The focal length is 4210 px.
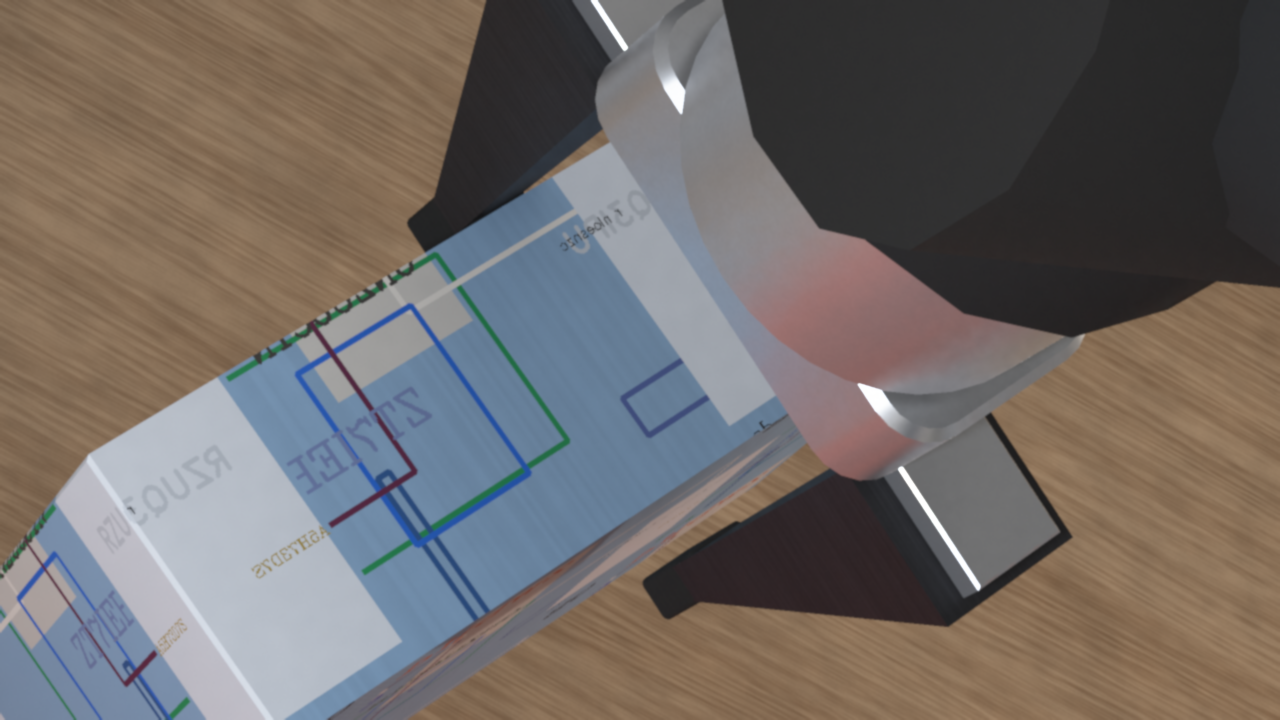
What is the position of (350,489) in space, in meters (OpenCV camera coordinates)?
(-0.051, 0.023, 0.736)

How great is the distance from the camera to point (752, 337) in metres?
0.686

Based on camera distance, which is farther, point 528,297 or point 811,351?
point 528,297

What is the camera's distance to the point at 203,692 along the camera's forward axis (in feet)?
2.392

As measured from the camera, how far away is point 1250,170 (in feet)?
1.723

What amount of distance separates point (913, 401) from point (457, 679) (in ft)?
0.741

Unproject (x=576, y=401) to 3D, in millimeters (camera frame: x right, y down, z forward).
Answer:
(-11, 7, 760)

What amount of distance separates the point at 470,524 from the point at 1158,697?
172.2 cm

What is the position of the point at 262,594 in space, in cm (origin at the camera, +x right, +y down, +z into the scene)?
(-6.5, 4.0, 72.3)

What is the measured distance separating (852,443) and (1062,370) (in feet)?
6.103

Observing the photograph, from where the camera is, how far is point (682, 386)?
769 millimetres

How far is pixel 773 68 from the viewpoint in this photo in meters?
0.583

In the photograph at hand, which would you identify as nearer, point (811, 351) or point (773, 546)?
point (811, 351)

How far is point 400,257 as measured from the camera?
7.689ft

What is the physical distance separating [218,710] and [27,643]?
0.211 feet

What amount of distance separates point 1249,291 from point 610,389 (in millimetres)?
1913

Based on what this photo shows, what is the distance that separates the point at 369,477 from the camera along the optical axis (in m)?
0.738

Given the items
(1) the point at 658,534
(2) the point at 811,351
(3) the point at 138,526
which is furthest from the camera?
(1) the point at 658,534

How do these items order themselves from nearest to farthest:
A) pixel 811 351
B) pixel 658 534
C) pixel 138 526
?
pixel 811 351
pixel 138 526
pixel 658 534

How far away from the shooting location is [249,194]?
2.319m

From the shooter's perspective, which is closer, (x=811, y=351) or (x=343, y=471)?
(x=811, y=351)

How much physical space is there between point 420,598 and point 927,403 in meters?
0.110

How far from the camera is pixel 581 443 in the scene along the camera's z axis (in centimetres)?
75.7
